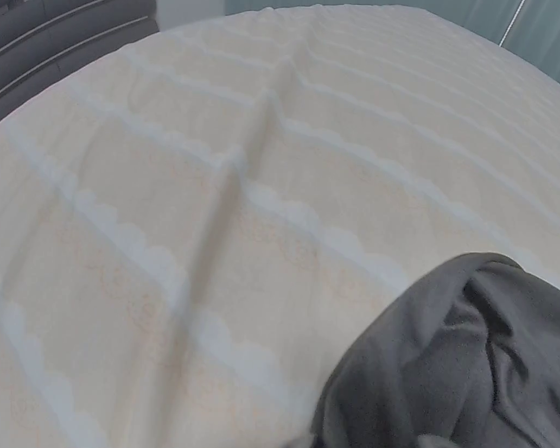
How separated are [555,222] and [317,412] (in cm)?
24.2

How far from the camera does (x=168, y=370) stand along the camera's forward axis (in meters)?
0.107

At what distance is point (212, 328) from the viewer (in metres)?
0.118

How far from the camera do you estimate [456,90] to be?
0.315 m

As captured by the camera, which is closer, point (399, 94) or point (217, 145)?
point (217, 145)

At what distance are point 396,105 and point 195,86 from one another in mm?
192

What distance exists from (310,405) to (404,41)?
571mm

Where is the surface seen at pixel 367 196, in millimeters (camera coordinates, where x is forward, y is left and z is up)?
(170, -52, 18)

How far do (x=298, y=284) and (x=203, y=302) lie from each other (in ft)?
0.146

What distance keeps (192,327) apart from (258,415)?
47 mm

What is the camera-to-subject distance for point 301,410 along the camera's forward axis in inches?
3.70

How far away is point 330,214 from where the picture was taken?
0.526 feet

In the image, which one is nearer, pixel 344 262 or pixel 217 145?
pixel 344 262

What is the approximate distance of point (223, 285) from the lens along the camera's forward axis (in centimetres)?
13.2

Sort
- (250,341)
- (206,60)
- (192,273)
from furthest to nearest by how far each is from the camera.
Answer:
(206,60) > (192,273) > (250,341)

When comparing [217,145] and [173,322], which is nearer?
[173,322]

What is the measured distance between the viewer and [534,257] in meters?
0.141

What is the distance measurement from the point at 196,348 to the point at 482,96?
0.436 m

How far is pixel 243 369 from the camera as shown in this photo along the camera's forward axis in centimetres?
10.6

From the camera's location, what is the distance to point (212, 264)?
0.458ft

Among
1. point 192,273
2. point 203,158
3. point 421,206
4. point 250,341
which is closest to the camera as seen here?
point 250,341

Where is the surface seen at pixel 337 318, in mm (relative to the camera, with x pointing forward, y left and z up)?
(120, -25, -42)

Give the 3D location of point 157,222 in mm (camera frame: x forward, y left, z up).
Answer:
(161, 68, 3)
